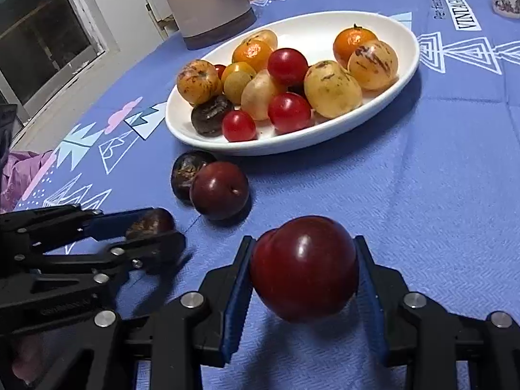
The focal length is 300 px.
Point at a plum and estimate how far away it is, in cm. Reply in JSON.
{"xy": [304, 269], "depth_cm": 9.4}
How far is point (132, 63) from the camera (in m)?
1.304
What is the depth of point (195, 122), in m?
0.255
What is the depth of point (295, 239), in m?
0.099
